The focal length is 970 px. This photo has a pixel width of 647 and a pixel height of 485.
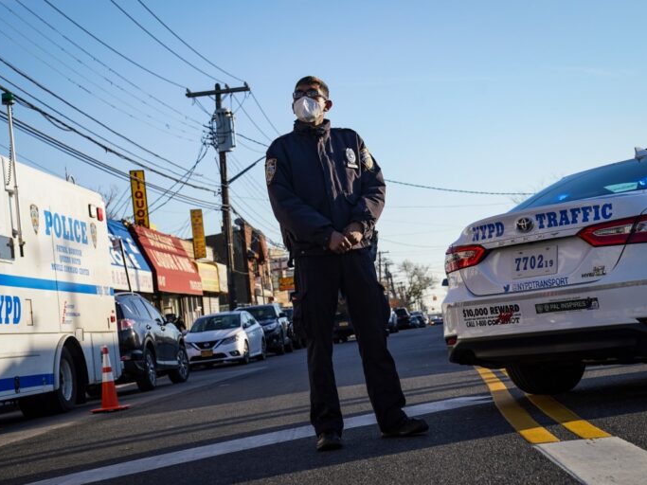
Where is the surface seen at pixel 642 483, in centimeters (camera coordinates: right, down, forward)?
(123, 93, 375)

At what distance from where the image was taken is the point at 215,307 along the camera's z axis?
53091mm

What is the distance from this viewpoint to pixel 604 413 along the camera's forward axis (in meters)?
5.69

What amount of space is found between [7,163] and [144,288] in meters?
23.4

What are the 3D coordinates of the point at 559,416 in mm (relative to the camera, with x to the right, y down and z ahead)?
(1396, 1029, 5766)

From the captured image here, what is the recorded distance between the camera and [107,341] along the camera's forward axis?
14.4m

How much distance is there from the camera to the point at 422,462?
470 cm

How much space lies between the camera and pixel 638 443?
459cm

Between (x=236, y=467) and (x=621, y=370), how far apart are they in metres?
4.66

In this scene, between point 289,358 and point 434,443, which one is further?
point 289,358

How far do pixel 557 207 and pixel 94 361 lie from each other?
9140mm

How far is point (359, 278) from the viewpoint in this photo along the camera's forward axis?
5715 mm

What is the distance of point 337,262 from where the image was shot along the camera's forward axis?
5.72 metres

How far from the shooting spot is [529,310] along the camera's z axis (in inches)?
239

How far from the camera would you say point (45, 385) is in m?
11.8

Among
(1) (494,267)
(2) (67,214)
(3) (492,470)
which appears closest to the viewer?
(3) (492,470)

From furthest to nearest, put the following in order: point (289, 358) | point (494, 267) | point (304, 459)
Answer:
1. point (289, 358)
2. point (494, 267)
3. point (304, 459)

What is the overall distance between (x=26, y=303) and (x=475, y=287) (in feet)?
22.2

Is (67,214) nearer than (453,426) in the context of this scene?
No

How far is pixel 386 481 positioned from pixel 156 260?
33499 mm

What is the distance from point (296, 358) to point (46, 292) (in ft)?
36.4

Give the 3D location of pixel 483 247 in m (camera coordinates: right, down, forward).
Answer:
(1.05, 0.03, 6.38)
